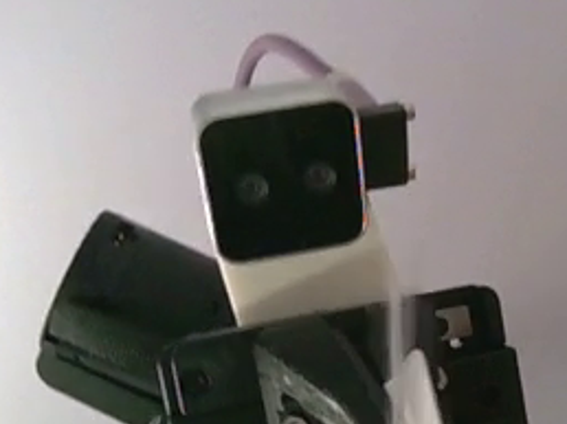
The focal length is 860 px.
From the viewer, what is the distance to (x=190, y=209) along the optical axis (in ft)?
2.509

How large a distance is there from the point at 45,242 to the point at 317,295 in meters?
0.564

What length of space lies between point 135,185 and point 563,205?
38.0 cm

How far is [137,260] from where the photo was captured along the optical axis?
1.014ft

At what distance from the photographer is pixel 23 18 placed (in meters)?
0.766

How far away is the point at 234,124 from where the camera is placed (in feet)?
0.734

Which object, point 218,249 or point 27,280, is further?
point 27,280

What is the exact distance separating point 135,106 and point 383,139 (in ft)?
1.829

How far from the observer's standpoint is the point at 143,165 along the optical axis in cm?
76.7

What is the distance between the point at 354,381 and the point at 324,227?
0.055 m

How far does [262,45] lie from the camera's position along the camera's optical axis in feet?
2.502

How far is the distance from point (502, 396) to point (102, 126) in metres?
0.576

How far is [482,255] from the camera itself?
2.524 feet

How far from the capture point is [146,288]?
30.5 cm

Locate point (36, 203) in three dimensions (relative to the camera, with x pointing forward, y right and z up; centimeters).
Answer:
(76.8, -20.7, 0.5)

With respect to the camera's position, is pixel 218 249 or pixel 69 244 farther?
pixel 69 244

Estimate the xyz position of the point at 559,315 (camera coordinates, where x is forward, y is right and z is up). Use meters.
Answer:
(0.767, 0.254, -0.094)

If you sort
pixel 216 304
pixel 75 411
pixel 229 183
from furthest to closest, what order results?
1. pixel 75 411
2. pixel 216 304
3. pixel 229 183

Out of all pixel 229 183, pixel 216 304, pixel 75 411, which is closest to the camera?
pixel 229 183

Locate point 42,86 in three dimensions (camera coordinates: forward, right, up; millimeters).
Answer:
(767, -198, 102)

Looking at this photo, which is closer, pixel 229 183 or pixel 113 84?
pixel 229 183

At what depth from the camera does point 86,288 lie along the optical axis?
0.993ft

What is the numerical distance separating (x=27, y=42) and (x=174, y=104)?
128mm
